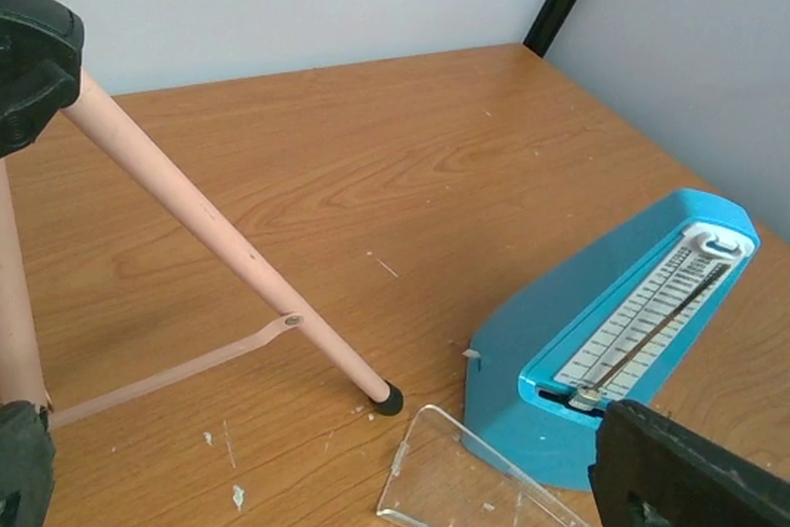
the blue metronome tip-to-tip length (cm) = 19.1
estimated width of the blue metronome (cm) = 8.7
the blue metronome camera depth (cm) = 30.5
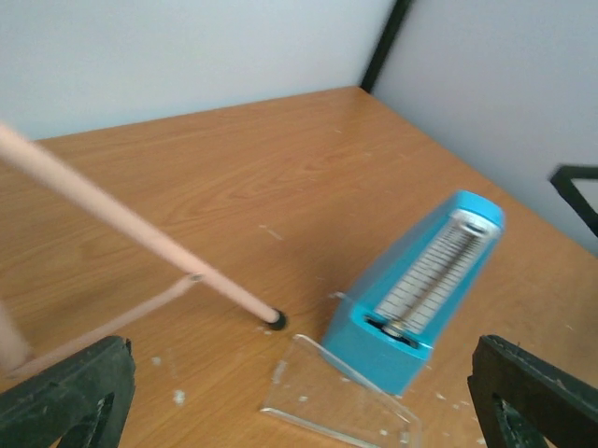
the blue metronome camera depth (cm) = 32.7
